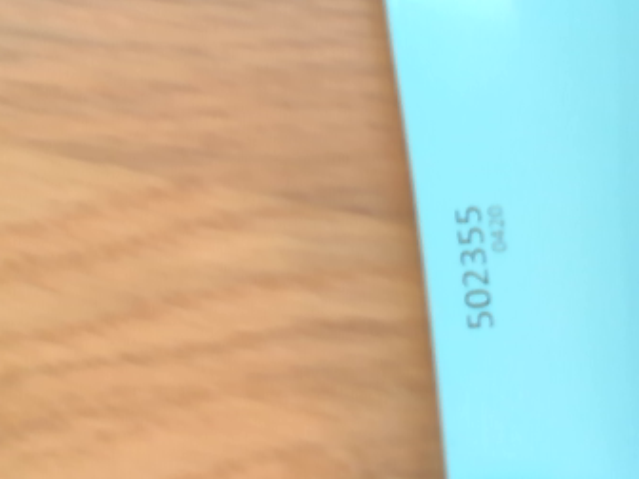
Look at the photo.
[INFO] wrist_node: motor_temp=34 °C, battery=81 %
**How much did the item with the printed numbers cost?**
The photo doesn't show its price, so I can't tell.

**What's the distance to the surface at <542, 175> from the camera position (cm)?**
14.7

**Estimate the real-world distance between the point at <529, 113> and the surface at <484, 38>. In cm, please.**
1.1

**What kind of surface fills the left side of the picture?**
A brown wood-grain surface

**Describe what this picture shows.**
A slightly blurry close-up shows a light turquoise item printed with small dark numbers, beside a brown wood-grain surface.

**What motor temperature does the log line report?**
34 °C

